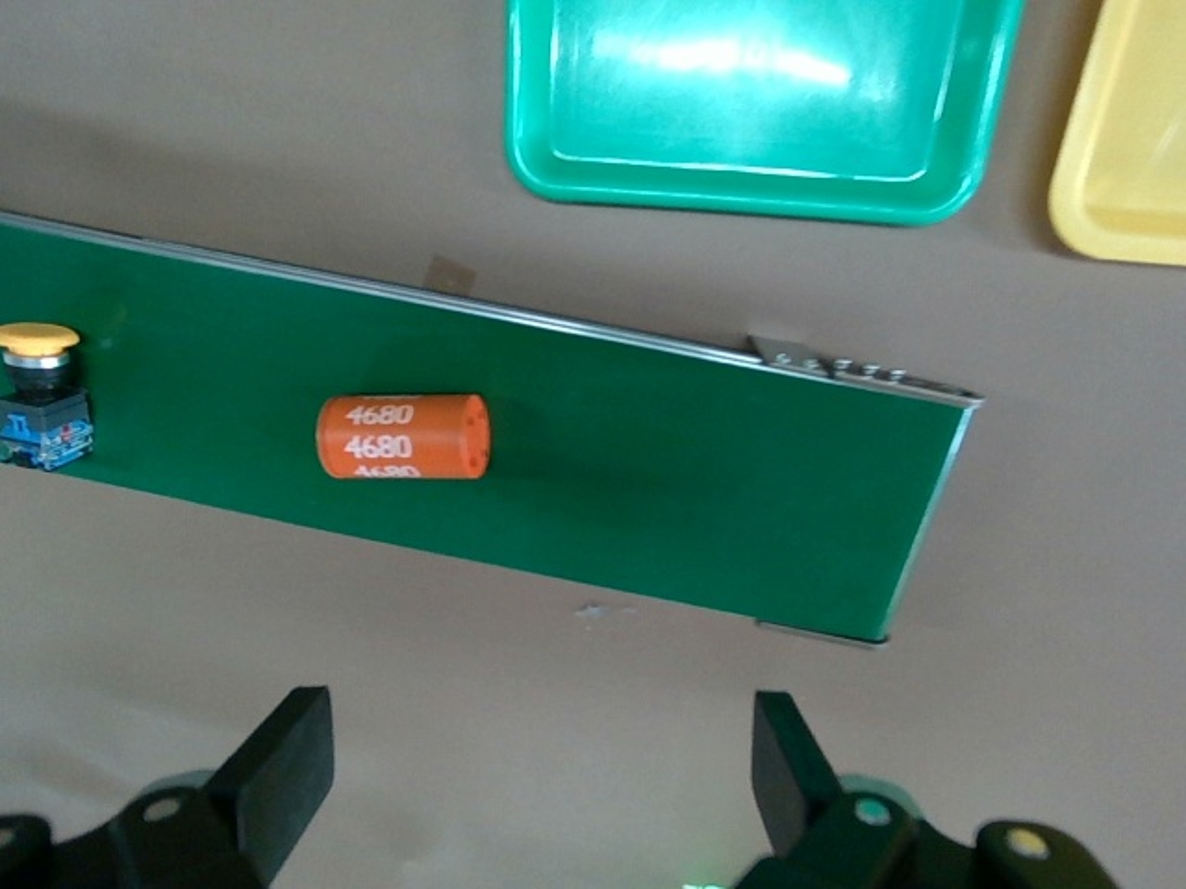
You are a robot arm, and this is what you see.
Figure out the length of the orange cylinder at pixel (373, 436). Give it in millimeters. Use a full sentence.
A ruler laid along the orange cylinder at pixel (373, 436) would read about 81 mm.
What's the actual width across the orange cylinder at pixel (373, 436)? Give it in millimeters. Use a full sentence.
The orange cylinder at pixel (373, 436) is approximately 38 mm in width.
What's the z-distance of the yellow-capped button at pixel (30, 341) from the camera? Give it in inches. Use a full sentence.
Relative to the camera, the yellow-capped button at pixel (30, 341) sits at a depth of 15.1 in.
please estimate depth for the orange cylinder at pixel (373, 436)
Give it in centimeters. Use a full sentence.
From the viewpoint of this photo, the orange cylinder at pixel (373, 436) is 33.3 cm away.
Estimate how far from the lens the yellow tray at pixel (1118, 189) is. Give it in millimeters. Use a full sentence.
The yellow tray at pixel (1118, 189) appears at a camera distance of 383 mm.
